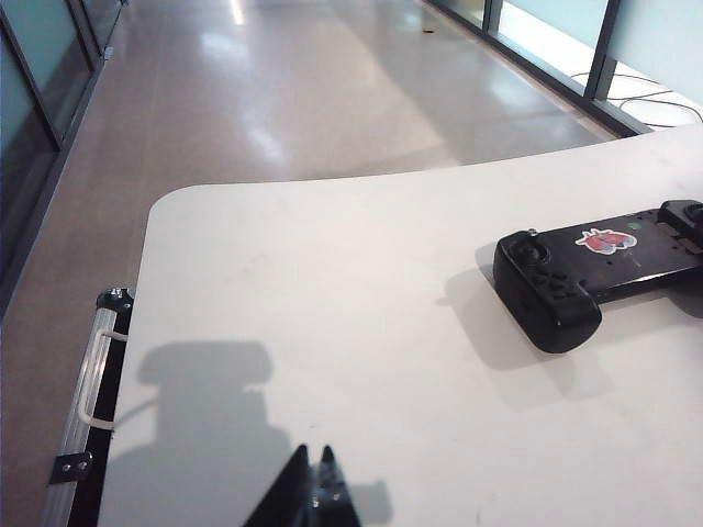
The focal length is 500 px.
Is the separation between the remote control at x=599, y=275 and the tool tip below 0.2 m? Return a boolean.
False
